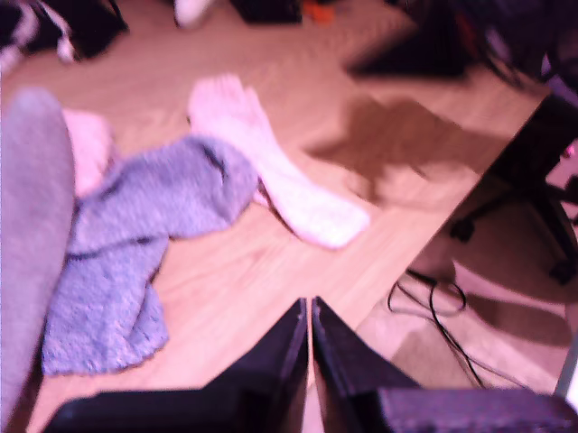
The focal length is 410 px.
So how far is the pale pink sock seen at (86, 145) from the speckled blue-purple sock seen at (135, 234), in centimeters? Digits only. 8.3
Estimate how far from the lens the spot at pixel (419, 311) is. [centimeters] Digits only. 125.1
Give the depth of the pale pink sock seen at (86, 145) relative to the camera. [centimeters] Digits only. 31.5
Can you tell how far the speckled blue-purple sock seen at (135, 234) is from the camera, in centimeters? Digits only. 29.6
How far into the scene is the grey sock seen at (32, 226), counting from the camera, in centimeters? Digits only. 26.9
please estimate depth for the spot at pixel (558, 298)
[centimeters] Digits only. 140.0
